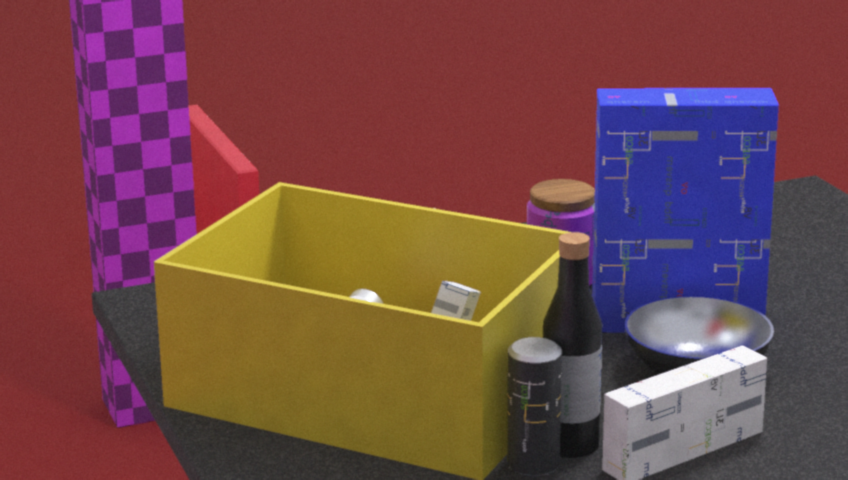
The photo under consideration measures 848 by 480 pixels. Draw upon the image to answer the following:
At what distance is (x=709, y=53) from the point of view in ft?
18.721

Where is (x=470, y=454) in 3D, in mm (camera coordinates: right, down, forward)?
(46, 214, 1912)

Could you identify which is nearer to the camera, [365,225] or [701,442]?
[701,442]

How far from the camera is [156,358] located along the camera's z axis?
2.184m

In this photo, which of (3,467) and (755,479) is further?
(3,467)

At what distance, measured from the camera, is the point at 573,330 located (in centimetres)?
190.4

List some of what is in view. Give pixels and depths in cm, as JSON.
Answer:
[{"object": "box", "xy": [683, 413], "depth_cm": 192.2}]

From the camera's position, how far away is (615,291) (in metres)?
2.213

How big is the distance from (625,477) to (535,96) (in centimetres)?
350.3

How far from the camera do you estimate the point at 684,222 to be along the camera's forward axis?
2178 millimetres

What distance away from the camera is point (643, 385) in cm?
191.5

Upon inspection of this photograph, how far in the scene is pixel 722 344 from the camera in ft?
7.126

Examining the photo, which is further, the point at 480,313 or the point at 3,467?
the point at 3,467

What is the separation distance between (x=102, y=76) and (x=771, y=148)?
150.3 cm

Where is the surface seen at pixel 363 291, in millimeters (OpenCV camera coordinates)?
(-67, 57, 2114)

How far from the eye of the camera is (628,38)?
586.1 centimetres

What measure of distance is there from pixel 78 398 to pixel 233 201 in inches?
22.75

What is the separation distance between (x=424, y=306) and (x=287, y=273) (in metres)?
0.180
